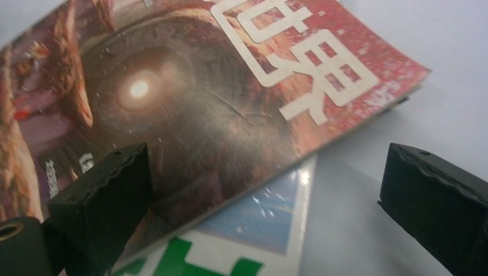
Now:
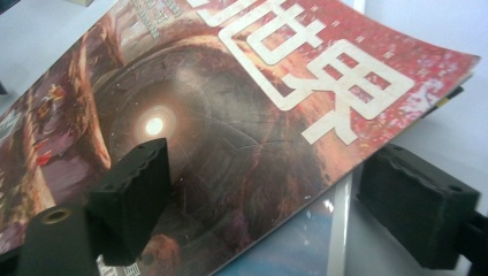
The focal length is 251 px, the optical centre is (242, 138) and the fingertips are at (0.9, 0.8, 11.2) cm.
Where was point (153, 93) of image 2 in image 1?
[142, 59]
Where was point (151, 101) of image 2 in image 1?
[139, 66]
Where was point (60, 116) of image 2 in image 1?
[43, 74]
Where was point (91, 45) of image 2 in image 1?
[80, 7]
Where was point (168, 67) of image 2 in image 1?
[159, 35]
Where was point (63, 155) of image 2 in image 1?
[44, 112]
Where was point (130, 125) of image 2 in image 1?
[116, 88]
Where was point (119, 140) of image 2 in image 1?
[103, 101]
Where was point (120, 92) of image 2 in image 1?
[109, 56]
